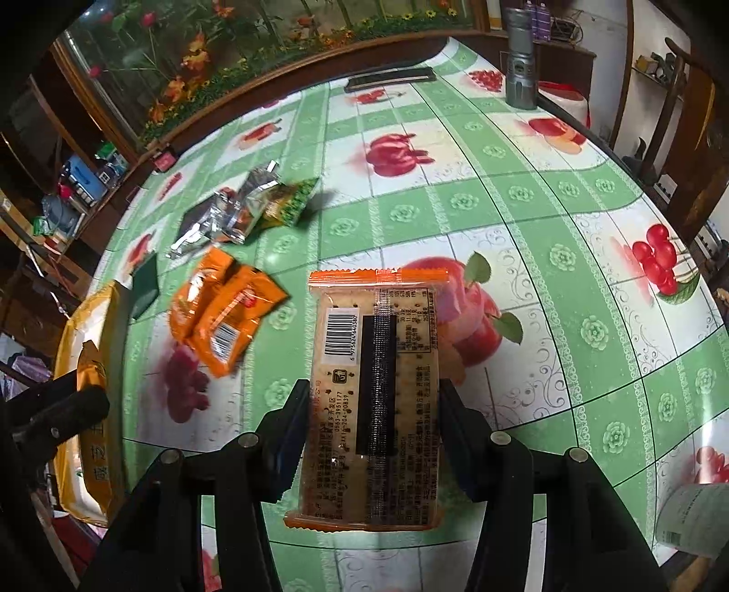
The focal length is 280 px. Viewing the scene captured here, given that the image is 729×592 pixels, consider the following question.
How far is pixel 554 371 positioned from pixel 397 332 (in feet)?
0.321

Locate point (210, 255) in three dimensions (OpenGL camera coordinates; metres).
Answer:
(-0.153, 0.055, -0.230)

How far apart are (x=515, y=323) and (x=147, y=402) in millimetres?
309

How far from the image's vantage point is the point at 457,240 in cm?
18.7

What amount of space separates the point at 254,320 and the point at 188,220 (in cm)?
17.5

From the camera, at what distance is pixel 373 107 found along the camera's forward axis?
1.056 ft

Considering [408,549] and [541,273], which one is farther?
[541,273]

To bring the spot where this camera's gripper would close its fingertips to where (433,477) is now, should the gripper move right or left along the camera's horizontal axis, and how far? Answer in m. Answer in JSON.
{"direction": "right", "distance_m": 0.022}

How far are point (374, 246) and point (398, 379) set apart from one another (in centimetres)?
11.9

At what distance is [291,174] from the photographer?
276 millimetres

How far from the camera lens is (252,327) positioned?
0.621ft

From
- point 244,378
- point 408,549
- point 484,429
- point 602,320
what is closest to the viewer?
point 484,429

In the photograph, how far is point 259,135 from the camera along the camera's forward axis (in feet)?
1.226

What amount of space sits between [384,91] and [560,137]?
28.4cm

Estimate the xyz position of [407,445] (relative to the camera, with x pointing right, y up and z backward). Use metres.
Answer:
(0.014, -0.050, -0.098)

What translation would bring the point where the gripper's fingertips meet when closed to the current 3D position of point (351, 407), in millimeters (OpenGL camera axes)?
(-9, -1, 23)

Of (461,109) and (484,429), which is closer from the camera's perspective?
(484,429)

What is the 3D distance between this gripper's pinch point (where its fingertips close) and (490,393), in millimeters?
64

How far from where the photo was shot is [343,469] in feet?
0.316

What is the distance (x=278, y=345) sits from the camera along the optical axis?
7.18 inches

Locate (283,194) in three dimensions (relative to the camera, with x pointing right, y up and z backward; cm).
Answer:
(-7.7, 10.3, -21.9)

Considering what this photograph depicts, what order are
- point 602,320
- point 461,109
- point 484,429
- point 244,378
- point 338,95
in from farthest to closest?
1. point 338,95
2. point 461,109
3. point 244,378
4. point 602,320
5. point 484,429

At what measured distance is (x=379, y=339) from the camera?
0.385 feet

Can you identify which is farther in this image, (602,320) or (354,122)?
(354,122)

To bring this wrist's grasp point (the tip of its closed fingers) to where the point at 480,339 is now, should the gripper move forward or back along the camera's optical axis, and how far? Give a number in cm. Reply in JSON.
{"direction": "forward", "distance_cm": 2.4}

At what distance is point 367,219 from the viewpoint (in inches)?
8.46

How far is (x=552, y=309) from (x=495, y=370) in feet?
0.182
